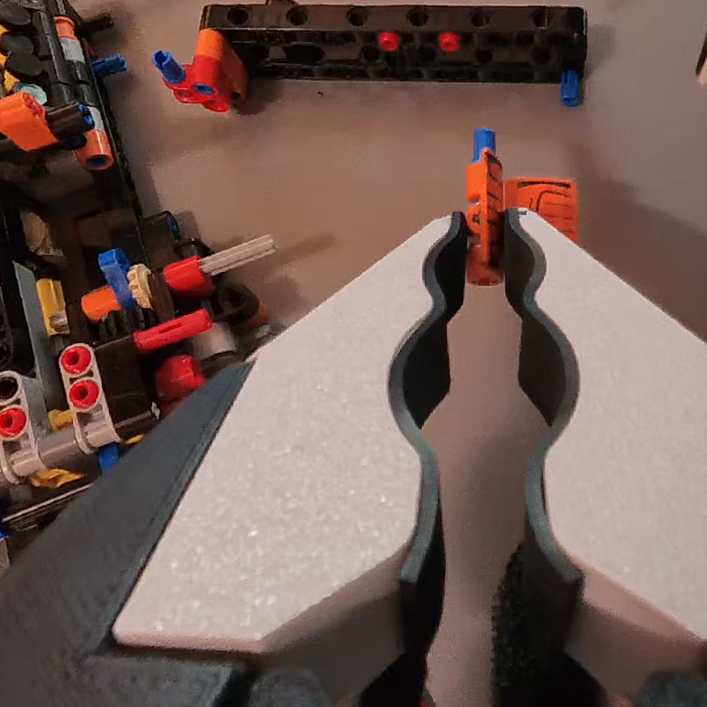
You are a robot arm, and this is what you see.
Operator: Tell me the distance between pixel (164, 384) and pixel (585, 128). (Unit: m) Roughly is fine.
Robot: Around 0.13 m.
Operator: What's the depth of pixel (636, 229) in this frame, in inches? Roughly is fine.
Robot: 7 in, roughly.
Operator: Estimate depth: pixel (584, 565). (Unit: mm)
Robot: Somewhere near 68 mm.
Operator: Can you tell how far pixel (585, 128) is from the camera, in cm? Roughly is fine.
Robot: 19 cm or so.
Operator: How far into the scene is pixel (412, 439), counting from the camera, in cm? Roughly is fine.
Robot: Somewhere near 9 cm.
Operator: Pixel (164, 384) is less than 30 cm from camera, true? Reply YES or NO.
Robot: YES
